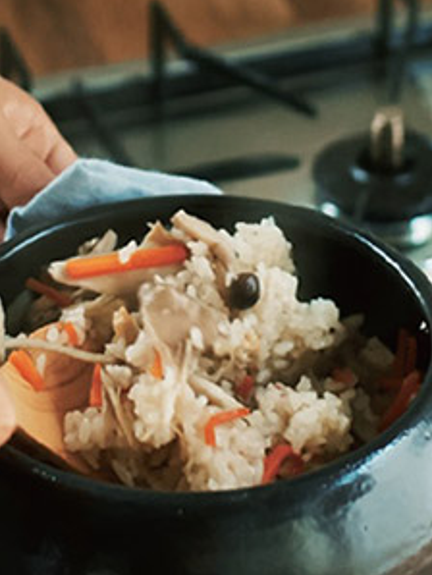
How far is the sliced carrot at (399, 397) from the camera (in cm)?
75.5
